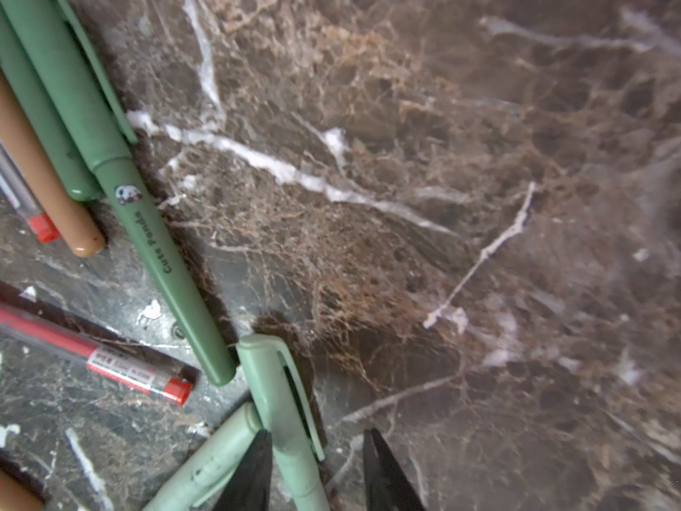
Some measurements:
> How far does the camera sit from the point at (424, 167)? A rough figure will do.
around 0.10 meters
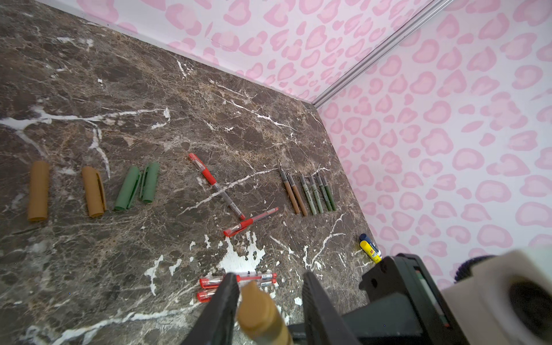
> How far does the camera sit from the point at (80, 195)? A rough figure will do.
around 0.23 meters
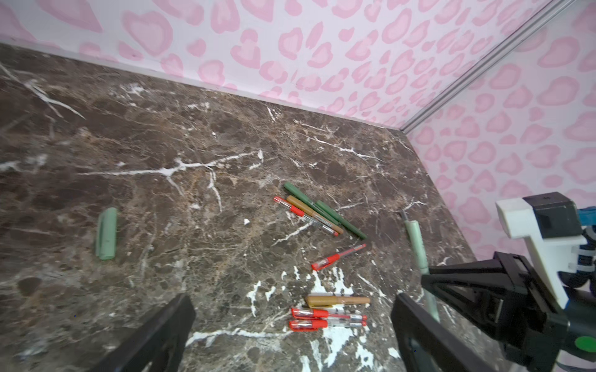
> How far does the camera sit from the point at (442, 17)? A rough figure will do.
around 0.51 meters
